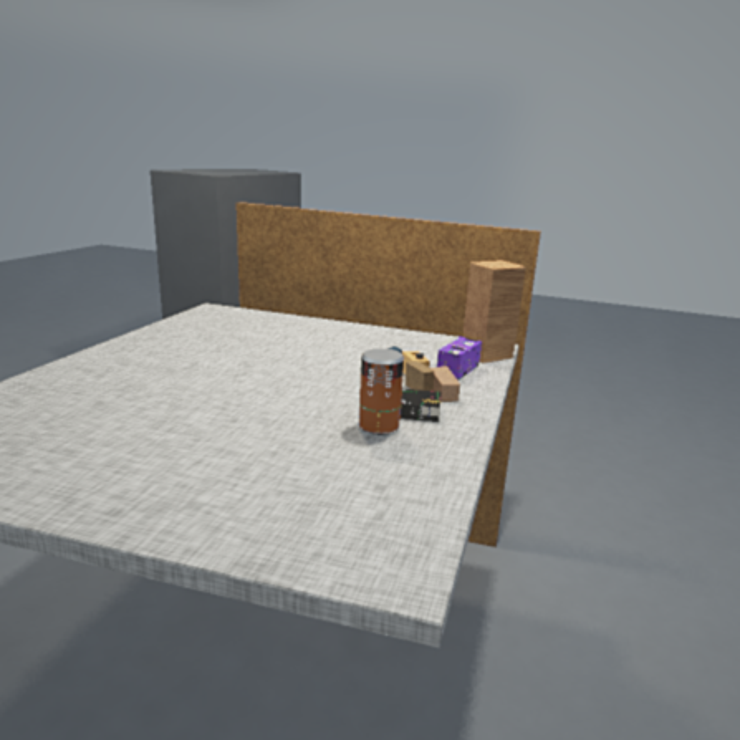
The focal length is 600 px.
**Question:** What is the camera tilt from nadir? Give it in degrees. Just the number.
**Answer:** 70

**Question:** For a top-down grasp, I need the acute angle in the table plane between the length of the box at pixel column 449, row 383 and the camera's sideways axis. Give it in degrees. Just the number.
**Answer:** 81

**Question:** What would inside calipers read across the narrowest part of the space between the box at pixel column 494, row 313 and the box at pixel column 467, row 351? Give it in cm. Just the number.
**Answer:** 2.0

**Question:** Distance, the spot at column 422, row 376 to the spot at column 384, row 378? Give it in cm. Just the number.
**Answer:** 19.5

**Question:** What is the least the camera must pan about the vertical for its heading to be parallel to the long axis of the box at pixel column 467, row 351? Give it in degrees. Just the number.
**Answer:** 30

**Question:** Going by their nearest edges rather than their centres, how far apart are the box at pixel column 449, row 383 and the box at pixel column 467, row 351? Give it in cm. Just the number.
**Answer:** 2.7

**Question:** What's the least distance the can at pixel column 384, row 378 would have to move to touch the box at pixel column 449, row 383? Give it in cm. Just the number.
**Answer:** 12.5

